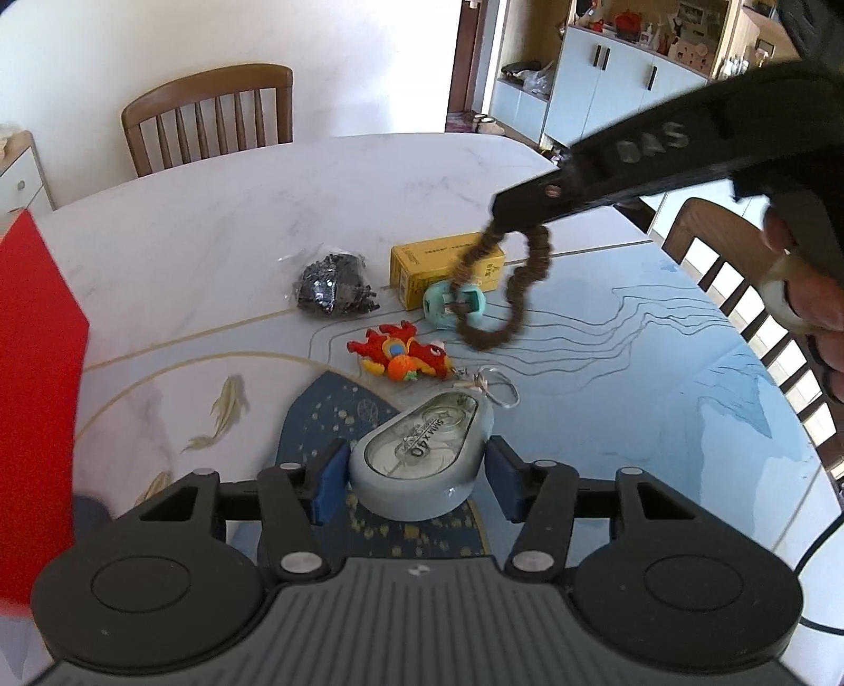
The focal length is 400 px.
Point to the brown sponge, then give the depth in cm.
Not in this picture

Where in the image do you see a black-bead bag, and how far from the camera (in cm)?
332,285, 23.2 cm

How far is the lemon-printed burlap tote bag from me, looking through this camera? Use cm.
No lemon-printed burlap tote bag in this image

